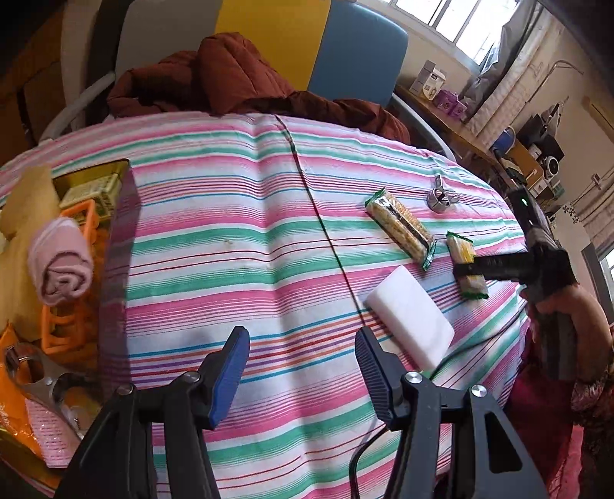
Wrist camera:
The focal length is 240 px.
Straight-line distance, the sandwich cracker pack @ [401, 225] to the white sponge block @ [408, 314]: 113 millimeters.
The depth of the sandwich cracker pack @ [401, 225] is 258 millimeters.
Taking depth into account, the brown jacket @ [230, 80] and the metal clip @ [441, 197] are 398 millimeters apart.
